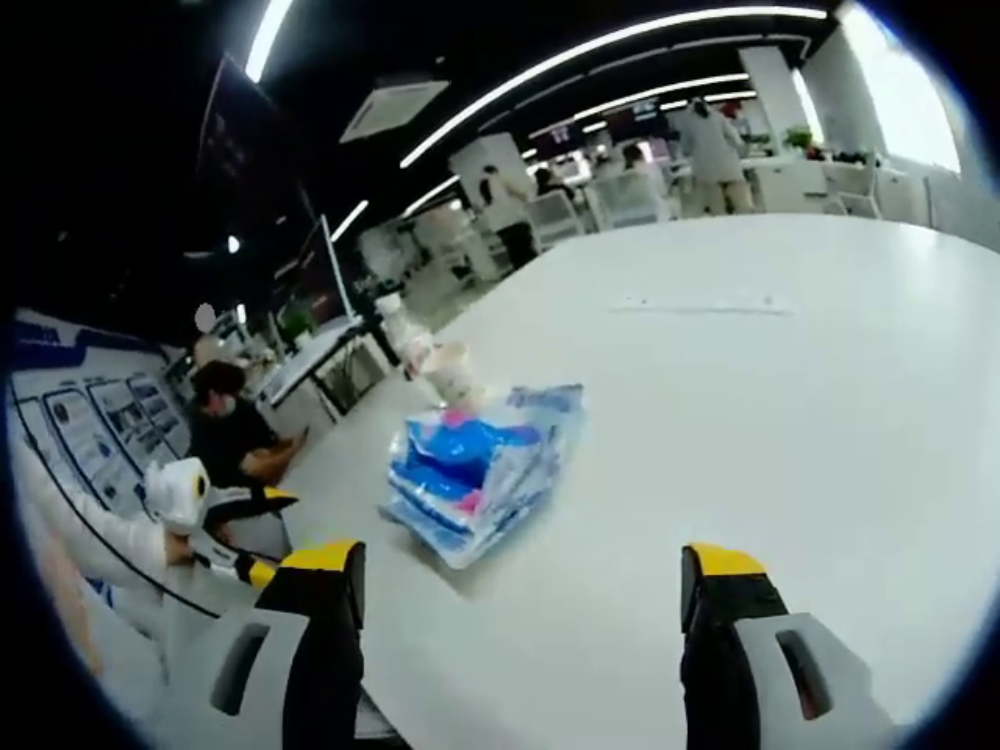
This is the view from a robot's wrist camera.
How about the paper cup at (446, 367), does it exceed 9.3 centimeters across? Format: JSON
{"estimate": false}
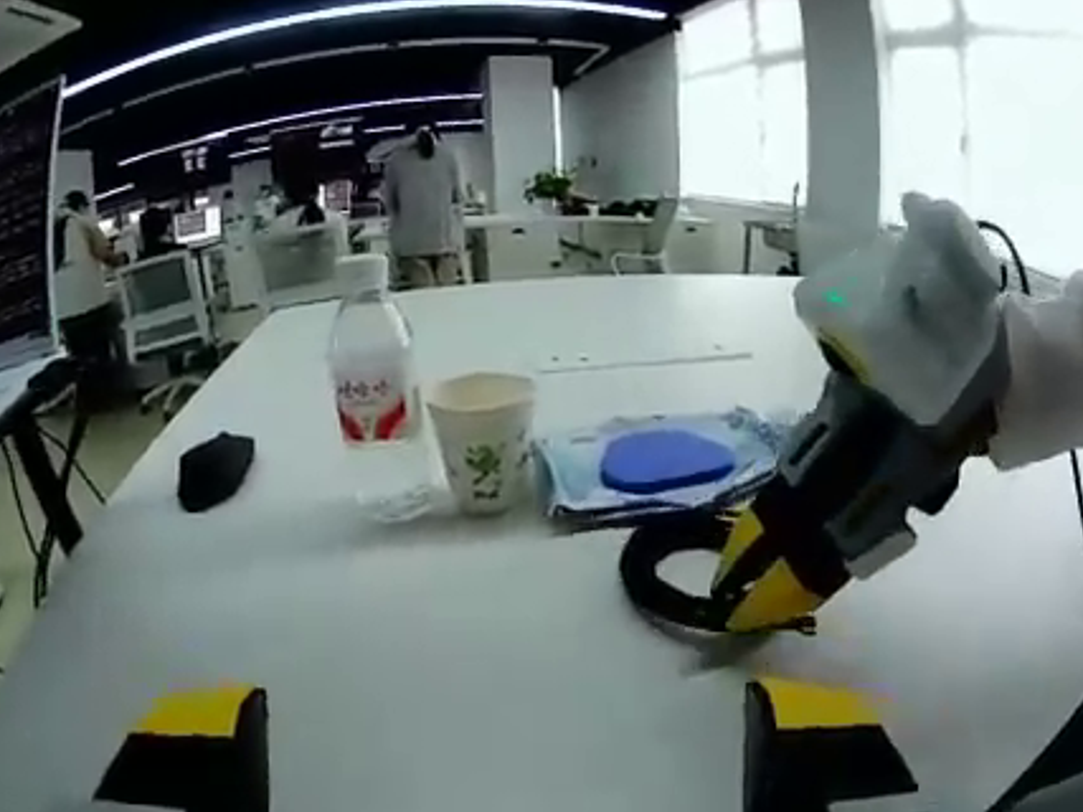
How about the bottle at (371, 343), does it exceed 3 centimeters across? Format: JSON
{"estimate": true}
